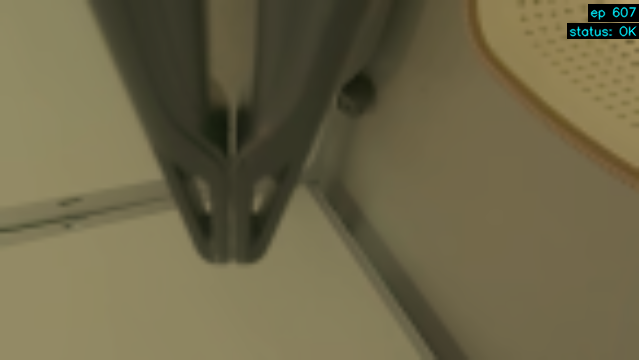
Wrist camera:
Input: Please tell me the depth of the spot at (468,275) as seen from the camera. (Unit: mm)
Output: The depth is 777 millimeters.
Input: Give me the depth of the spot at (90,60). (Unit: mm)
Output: About 1166 millimeters from the camera.
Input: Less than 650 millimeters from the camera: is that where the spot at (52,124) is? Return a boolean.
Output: false
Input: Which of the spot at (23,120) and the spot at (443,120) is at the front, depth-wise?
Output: the spot at (443,120)
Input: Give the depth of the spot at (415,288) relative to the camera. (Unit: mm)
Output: Maybe 887 millimeters.
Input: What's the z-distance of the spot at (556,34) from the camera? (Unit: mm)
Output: That's 518 millimeters.
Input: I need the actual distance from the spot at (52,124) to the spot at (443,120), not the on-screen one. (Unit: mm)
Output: It comes to 692 millimeters.
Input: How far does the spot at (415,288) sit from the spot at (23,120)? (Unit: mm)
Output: Roughly 764 millimeters.
